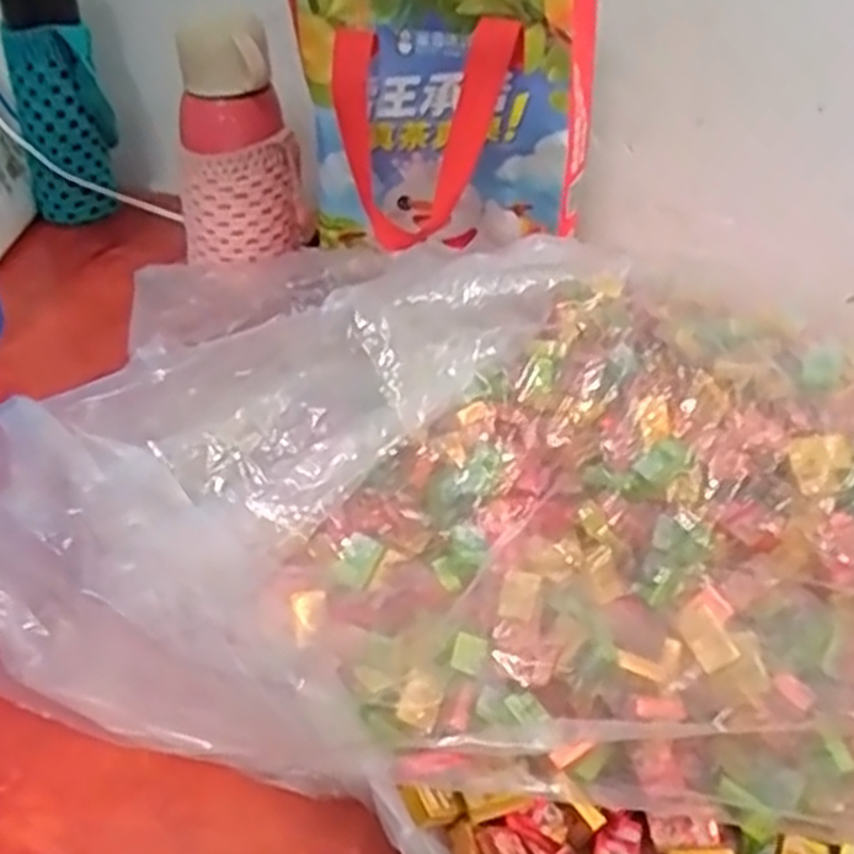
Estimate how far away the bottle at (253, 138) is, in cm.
71.8
